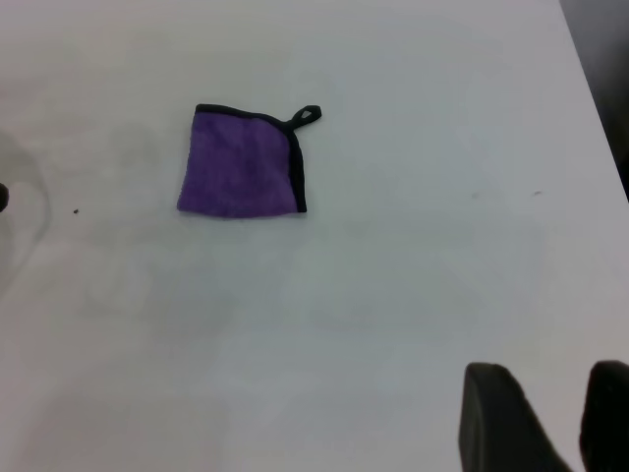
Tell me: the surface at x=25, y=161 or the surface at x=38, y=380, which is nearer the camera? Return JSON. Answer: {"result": "surface at x=38, y=380"}
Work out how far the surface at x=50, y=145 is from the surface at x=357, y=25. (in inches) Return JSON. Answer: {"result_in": 14.2}
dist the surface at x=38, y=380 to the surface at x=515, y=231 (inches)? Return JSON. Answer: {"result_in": 16.8}
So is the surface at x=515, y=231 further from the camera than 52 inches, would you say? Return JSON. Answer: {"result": false}
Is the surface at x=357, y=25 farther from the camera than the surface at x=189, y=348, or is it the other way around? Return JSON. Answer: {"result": "surface at x=357, y=25"}
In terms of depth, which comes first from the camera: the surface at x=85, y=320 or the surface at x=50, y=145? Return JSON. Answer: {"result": "surface at x=85, y=320"}
